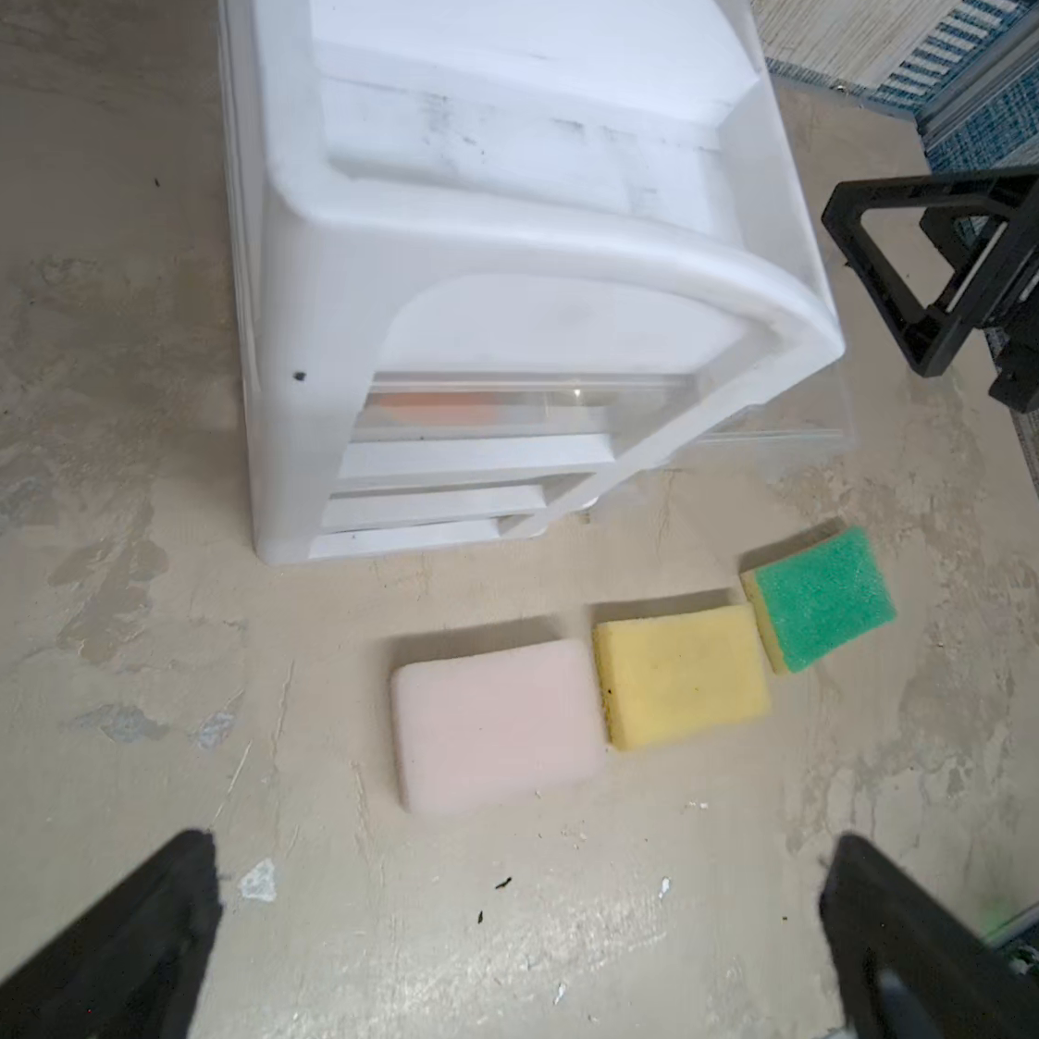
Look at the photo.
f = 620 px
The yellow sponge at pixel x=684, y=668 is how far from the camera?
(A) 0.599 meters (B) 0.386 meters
(B)

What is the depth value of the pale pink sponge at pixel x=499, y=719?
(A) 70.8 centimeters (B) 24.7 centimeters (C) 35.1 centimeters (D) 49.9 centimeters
(C)

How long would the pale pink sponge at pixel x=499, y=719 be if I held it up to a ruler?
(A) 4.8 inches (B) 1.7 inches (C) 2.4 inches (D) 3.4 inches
(A)

